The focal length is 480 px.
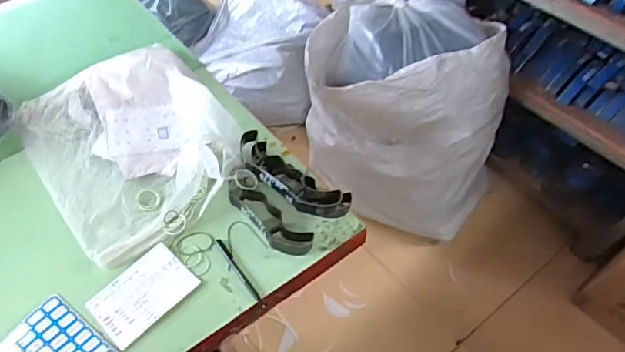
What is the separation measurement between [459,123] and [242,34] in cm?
91.8

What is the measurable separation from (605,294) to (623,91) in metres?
0.591

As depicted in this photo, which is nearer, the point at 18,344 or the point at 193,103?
the point at 18,344

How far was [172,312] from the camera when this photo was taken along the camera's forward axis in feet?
2.380

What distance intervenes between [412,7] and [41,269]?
122.6cm

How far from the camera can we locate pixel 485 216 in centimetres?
172.0

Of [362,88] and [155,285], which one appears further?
[362,88]

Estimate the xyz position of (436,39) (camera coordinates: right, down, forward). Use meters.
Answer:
(0.329, -0.378, 1.422)

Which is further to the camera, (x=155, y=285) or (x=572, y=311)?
(x=572, y=311)

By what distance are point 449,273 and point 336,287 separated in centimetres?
36.8

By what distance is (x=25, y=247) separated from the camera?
75.5 cm

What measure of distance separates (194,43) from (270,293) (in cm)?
137.3

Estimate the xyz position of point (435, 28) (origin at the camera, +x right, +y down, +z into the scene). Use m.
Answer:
(0.332, -0.414, 1.443)

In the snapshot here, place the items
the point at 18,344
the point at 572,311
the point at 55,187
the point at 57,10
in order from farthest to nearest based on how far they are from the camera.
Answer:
the point at 572,311 > the point at 57,10 > the point at 55,187 > the point at 18,344

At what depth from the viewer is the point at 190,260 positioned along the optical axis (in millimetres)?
781

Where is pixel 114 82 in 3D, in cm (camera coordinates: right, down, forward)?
(-41.2, -19.2, 94.8)

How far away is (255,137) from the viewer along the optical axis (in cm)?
88.5

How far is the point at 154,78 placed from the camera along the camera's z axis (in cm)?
96.5

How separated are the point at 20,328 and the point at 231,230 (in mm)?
360

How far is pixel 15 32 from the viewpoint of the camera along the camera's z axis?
3.523 ft

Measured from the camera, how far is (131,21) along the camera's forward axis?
1110 mm

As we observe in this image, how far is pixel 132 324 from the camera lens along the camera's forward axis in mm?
704

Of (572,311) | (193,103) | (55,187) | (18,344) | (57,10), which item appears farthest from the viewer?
(572,311)
